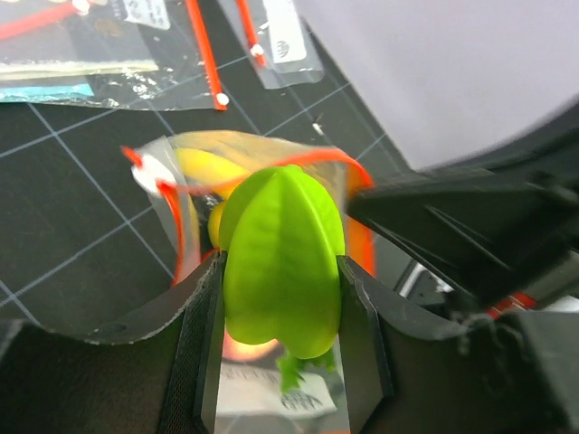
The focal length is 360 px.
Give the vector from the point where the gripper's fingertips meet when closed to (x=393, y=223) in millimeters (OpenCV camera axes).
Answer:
(52, -16, 20)

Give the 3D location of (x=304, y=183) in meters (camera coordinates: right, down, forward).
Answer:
(0.004, -0.011, 0.114)

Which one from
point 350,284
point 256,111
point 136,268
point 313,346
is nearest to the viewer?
point 350,284

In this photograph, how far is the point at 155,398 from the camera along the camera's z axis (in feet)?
0.208

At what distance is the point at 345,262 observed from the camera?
5.01 inches

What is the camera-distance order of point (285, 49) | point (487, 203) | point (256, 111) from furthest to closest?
1. point (285, 49)
2. point (256, 111)
3. point (487, 203)

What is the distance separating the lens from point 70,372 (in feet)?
0.143

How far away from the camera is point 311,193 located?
115 mm

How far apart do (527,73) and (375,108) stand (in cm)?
23.0

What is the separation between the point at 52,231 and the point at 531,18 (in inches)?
24.64

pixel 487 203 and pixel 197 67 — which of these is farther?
pixel 197 67

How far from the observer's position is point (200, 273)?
11.5 cm

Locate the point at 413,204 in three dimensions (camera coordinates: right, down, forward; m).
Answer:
(0.056, -0.006, 0.162)

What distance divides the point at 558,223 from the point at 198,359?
15.3cm

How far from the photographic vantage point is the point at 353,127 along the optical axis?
586 mm

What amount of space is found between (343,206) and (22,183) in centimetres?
29.4

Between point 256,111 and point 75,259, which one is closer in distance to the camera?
point 75,259

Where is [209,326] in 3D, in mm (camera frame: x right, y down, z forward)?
(-24, 32, 105)

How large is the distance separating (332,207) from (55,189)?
30.0 centimetres

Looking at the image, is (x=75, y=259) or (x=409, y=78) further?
(x=409, y=78)

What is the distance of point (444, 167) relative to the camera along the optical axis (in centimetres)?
17.0

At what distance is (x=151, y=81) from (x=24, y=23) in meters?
0.122

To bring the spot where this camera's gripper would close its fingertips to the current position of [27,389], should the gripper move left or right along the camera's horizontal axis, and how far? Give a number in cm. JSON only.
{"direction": "left", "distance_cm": 2.4}

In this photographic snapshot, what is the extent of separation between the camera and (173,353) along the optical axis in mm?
72

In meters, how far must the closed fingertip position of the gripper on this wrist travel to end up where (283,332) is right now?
0.030

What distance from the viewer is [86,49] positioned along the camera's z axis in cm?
37.3

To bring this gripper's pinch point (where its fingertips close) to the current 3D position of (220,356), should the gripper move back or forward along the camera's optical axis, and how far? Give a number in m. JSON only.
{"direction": "back", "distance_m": 0.025}
